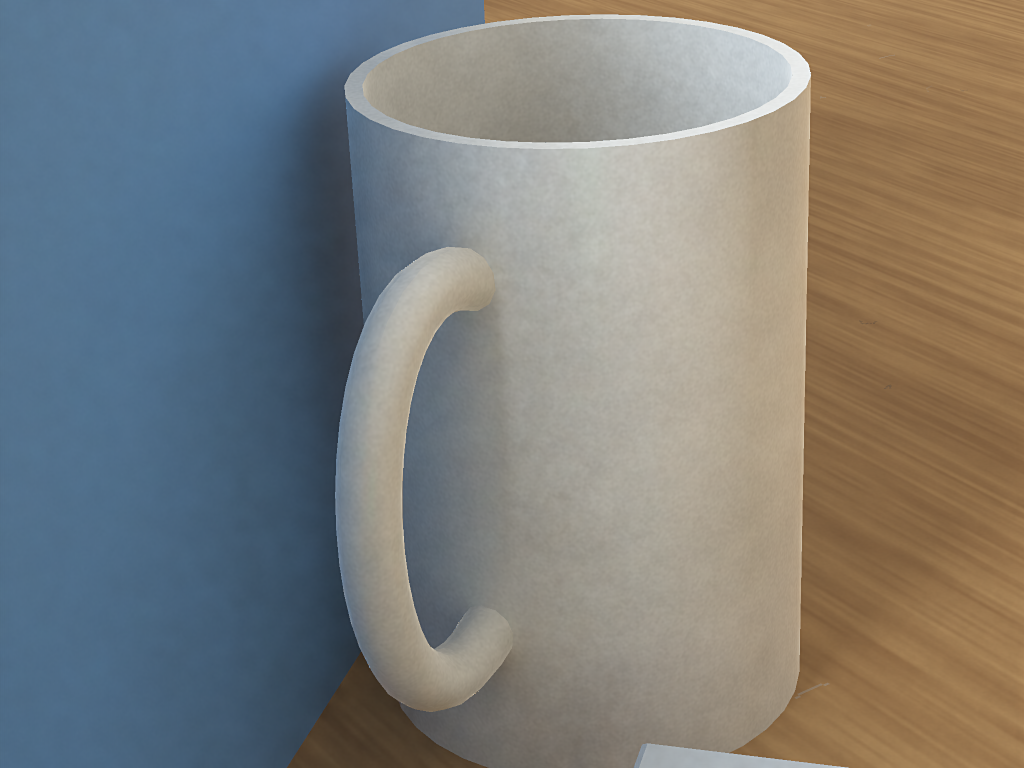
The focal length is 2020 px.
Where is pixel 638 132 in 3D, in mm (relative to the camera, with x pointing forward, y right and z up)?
(375, 23, 47)

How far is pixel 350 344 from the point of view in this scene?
372 millimetres

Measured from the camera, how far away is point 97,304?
275 millimetres

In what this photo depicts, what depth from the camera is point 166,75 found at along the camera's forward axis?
0.952 ft

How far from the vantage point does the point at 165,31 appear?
289mm

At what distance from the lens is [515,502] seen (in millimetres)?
329

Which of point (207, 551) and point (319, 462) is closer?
point (207, 551)

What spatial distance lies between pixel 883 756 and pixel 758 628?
3.2cm

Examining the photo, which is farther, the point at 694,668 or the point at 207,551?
the point at 694,668

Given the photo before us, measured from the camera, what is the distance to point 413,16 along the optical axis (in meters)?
0.39

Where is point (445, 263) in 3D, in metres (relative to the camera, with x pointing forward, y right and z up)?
(0.304, -0.010, 0.018)

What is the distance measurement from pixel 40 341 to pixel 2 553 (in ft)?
0.09

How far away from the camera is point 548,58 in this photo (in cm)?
37.1

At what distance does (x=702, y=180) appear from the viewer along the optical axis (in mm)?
308

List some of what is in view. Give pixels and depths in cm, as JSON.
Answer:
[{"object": "mug", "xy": [578, 385], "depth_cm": 31.8}]

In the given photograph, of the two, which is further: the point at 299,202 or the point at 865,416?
the point at 865,416

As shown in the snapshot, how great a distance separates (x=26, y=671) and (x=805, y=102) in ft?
0.49

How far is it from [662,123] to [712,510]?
0.261ft
